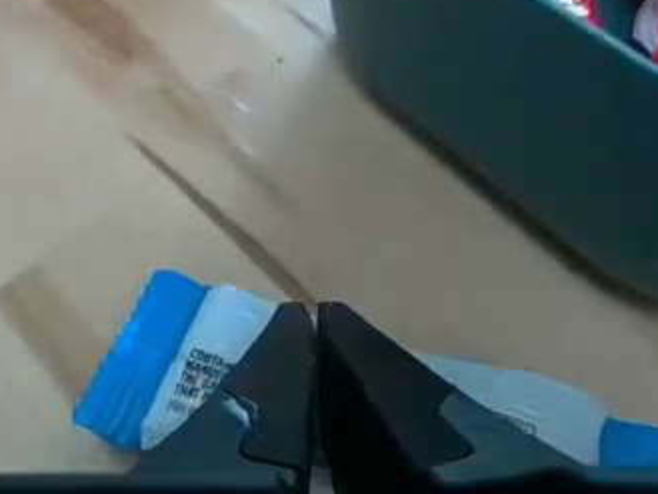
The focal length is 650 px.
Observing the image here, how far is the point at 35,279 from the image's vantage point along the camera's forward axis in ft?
0.407

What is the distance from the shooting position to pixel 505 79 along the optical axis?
11.2 cm

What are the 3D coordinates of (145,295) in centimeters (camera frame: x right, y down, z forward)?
(-3.4, 0.9, 11.5)

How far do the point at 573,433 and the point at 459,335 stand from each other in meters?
0.028

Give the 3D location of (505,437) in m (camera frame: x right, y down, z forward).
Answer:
(0.017, 0.019, 0.067)

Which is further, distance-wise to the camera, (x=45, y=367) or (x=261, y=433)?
(x=45, y=367)

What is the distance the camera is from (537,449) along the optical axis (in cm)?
6.5

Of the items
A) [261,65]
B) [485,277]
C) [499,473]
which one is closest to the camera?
[499,473]

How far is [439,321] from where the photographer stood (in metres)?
0.129

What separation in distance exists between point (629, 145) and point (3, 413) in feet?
0.371

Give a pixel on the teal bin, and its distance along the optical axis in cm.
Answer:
(569, 175), 11.7 cm

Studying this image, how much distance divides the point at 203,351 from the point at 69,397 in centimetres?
2.8

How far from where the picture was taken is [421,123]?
0.143 m

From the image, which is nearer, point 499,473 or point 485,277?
point 499,473

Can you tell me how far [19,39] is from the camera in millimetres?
155

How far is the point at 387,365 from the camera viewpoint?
0.273ft

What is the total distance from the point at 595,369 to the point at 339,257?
0.053m

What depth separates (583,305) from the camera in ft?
0.438
